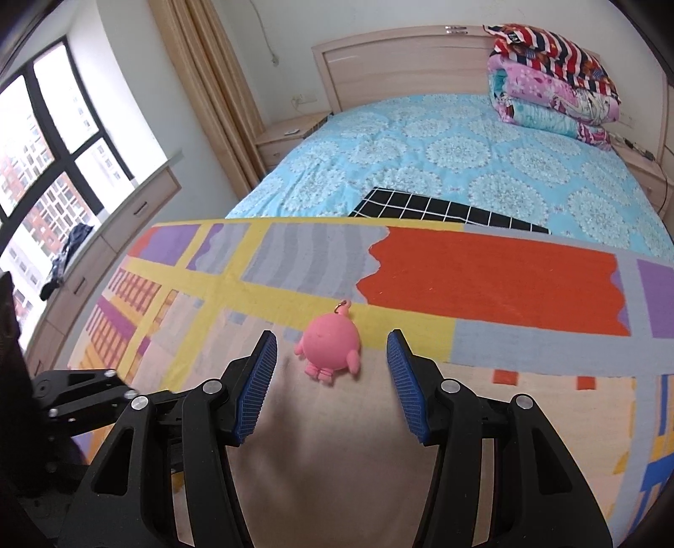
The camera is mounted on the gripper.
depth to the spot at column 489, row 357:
107 millimeters
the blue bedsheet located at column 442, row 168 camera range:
669 millimeters
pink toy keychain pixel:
column 331, row 347
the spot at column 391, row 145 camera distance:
855 millimeters
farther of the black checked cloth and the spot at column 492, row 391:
the black checked cloth
